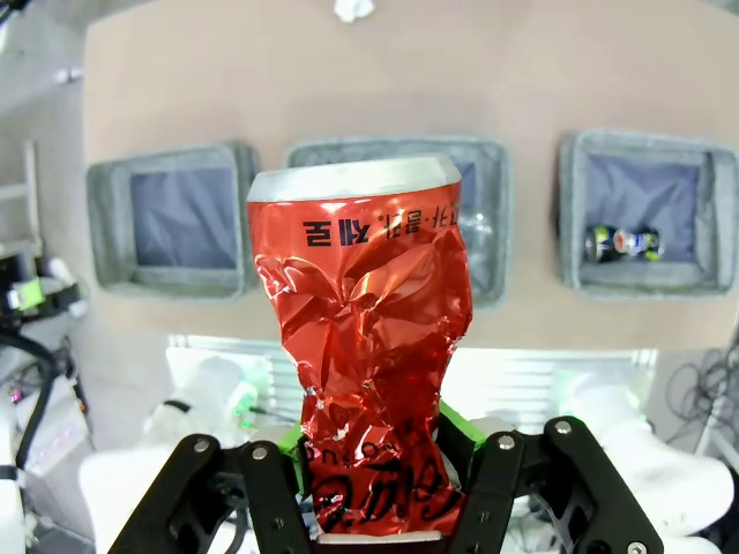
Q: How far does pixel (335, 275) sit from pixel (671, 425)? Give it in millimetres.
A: Approximately 2135 mm.
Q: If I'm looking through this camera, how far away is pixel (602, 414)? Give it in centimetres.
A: Looks like 66.6 cm.
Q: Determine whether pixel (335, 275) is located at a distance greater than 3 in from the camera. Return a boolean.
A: true
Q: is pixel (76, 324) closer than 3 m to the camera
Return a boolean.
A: true
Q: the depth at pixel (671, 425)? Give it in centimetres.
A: That's 153.7 cm.
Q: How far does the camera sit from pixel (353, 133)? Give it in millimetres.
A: Depth: 570 mm.
